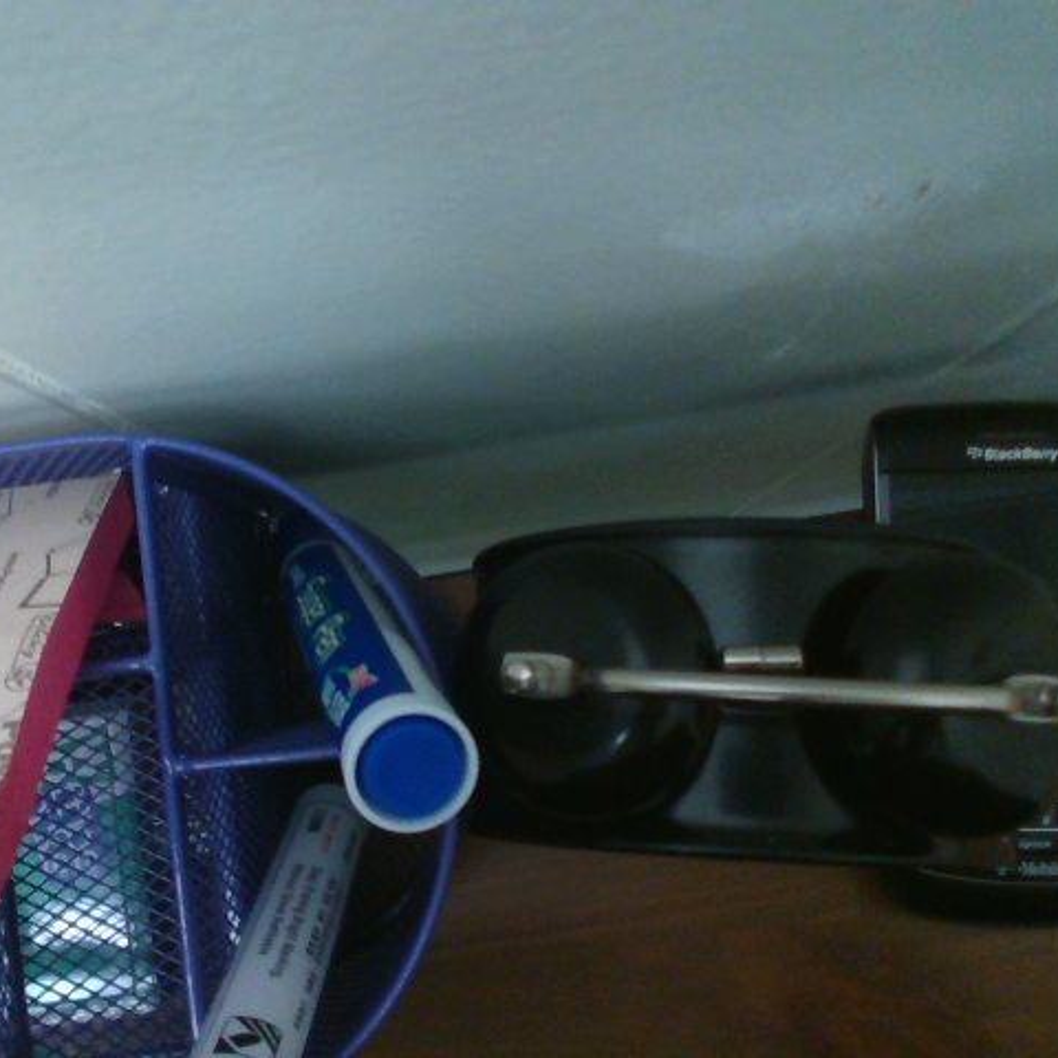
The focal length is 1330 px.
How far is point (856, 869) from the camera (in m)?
0.281
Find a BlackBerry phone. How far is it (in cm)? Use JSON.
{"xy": [981, 472], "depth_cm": 26.6}
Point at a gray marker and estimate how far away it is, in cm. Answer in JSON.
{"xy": [287, 951], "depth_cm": 20.2}
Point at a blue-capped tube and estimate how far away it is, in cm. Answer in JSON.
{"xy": [364, 686], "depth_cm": 17.2}
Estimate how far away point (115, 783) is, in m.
0.268
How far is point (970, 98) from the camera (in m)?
0.140
